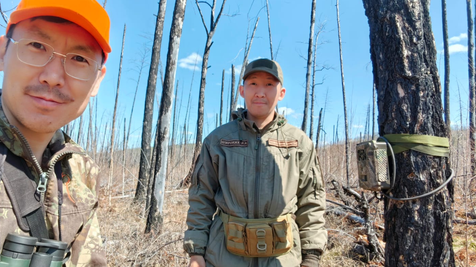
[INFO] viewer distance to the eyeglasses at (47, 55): 0.524 m
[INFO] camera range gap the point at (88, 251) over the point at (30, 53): 0.090 m
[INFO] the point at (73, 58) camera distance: 0.546 m
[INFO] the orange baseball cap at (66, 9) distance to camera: 0.513 m
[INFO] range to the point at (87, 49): 0.553 m
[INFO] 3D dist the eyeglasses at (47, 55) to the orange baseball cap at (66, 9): 0.074 m
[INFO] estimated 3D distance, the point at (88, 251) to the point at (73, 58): 0.326 m
